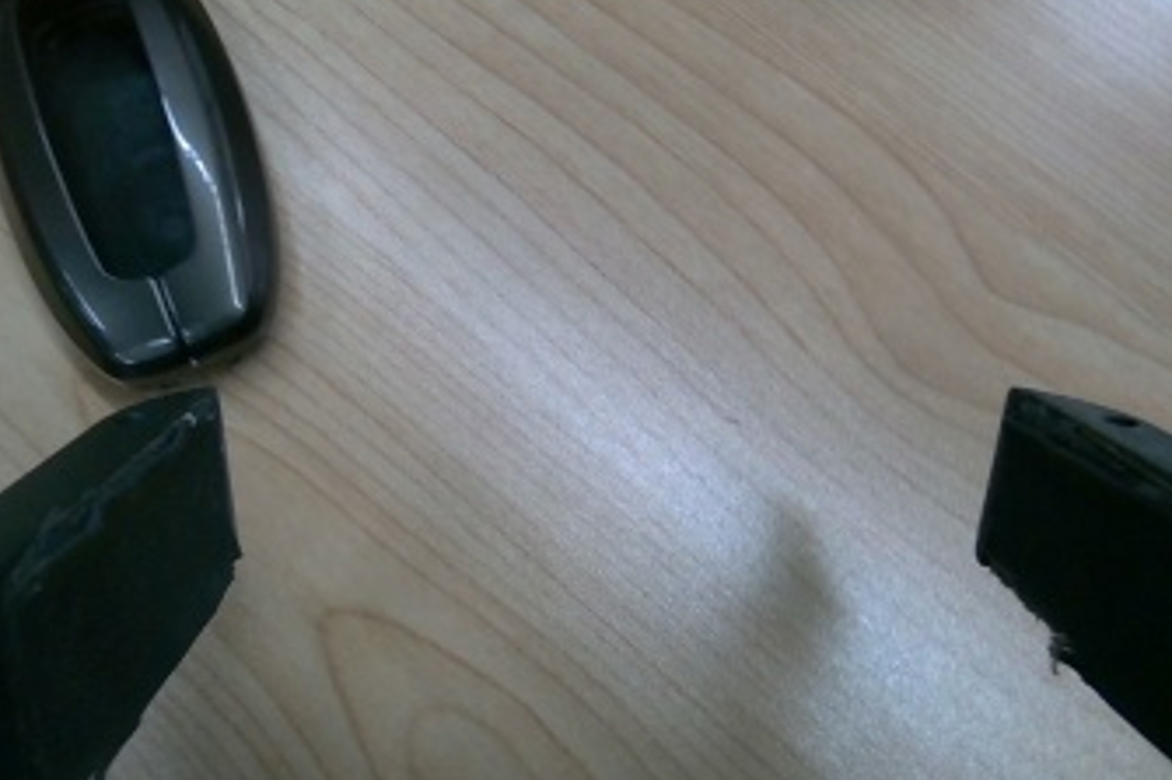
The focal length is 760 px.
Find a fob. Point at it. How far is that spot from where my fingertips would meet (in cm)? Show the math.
Where the fingertips would meet: pixel (597, 411), depth ≈ 11.2 cm
Fob: pixel (127, 159), depth ≈ 12.1 cm
Ahead = object depth − fingertip depth = 12.1 − 11.2 = 0.9 cm
Right of the fingertips ≈ -7.5 cm
Down from the fingertips ≈ -4.0 cm
Total distance = √(ahead² + right² + down²) = √(0.9² + (-7.5)² + (-4.0)²) = 8.5 cm
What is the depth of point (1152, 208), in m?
0.147
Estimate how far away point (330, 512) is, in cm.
11.9
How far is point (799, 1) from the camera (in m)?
0.161
